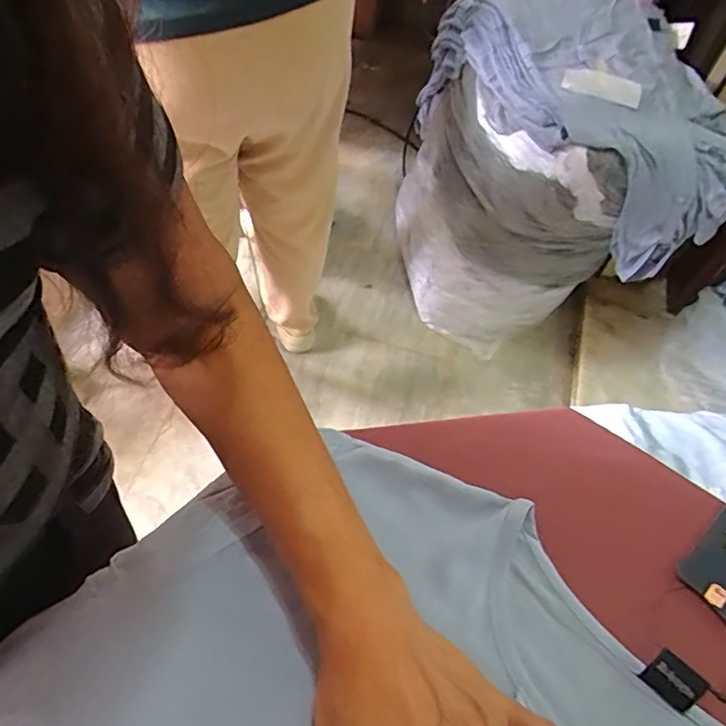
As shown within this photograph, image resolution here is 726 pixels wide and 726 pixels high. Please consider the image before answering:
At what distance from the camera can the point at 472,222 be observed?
4.217 feet

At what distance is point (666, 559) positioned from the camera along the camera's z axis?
13.87 inches

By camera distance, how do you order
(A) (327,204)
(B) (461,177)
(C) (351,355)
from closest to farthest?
(A) (327,204)
(B) (461,177)
(C) (351,355)

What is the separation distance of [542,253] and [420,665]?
3.656 ft

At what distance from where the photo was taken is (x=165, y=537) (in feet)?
1.128

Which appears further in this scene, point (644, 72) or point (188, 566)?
point (644, 72)

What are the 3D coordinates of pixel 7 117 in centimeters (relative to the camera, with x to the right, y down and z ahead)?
(-10.0, -6.9, 16.1)

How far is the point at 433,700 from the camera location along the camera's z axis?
0.274m

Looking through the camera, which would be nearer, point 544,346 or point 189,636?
point 189,636

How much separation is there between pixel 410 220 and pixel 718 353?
77.8cm

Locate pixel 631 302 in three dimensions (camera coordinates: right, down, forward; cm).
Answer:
(71.5, -16.2, 156.8)

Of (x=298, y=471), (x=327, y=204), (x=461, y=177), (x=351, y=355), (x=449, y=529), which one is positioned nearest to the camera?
(x=298, y=471)

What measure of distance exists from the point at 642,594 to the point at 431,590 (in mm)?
123

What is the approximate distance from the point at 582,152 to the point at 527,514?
2.782 feet

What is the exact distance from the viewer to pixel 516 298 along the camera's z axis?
1408mm

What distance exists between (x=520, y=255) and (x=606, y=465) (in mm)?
974

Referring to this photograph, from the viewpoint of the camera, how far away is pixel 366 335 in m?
1.446

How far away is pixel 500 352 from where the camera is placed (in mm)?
1451

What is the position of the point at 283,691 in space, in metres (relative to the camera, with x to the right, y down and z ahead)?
(-0.042, 0.174, 0.302)

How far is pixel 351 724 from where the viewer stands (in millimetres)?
260

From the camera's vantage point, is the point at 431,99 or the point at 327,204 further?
the point at 431,99

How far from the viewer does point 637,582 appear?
34.5 cm

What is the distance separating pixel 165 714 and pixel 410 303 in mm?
1301
